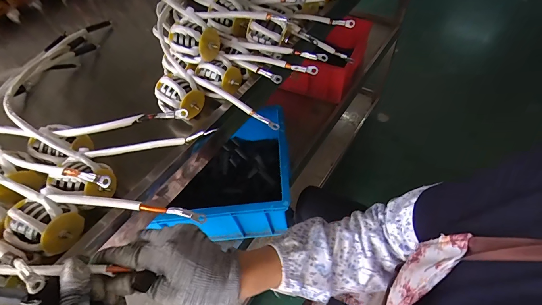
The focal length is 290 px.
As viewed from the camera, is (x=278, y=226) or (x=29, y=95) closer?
(x=29, y=95)

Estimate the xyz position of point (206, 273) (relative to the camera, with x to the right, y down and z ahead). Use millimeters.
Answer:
(-62, 116, 281)

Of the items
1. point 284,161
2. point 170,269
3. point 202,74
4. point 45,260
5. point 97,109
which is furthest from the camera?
point 284,161

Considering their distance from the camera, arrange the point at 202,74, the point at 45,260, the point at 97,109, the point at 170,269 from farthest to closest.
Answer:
the point at 97,109 > the point at 202,74 > the point at 45,260 > the point at 170,269

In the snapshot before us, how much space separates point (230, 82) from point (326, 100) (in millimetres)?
629

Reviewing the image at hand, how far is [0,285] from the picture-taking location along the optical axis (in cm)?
25.1

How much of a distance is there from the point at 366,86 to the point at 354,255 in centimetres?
137.4

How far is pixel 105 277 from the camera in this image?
277mm

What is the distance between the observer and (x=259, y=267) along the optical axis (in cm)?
30.5

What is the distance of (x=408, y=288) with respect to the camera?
0.271m

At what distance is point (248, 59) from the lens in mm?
423

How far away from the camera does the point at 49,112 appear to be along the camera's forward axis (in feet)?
1.638

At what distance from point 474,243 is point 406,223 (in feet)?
0.317

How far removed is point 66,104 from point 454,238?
59.2cm

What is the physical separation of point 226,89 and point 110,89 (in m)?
0.235

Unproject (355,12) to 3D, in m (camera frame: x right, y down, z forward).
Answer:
(0.351, -0.581, 1.219)

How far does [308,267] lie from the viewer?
0.327 m

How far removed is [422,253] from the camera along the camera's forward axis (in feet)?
0.937

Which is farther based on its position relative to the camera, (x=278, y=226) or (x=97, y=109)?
(x=278, y=226)

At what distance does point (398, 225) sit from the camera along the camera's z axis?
1.096ft

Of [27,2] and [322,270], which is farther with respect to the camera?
[27,2]

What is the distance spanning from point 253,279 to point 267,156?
511mm

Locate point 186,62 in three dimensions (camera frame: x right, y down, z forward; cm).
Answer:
(-12.2, -13.0, 42.3)
